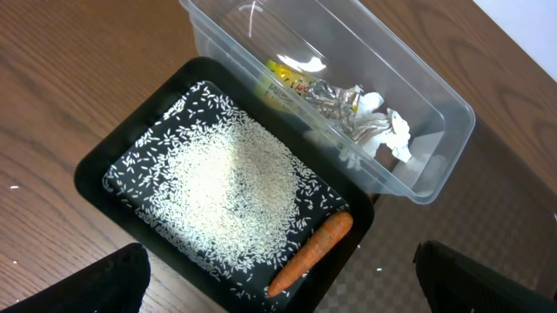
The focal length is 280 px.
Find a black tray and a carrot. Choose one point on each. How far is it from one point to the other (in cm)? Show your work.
Black tray: at (202, 69), depth ≈ 32.0 cm
Carrot: at (333, 229), depth ≈ 32.2 cm
Gap in the image plane ≈ 23.6 cm
Depth gap = 32.2 − 32.0 = 0.2 cm
Total distance = √(gap in the image plane² + depth gap²) = √(23.6² + 0.2²) = 23.6 cm
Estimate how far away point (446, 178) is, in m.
0.29
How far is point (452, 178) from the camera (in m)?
0.41
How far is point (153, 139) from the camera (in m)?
0.31
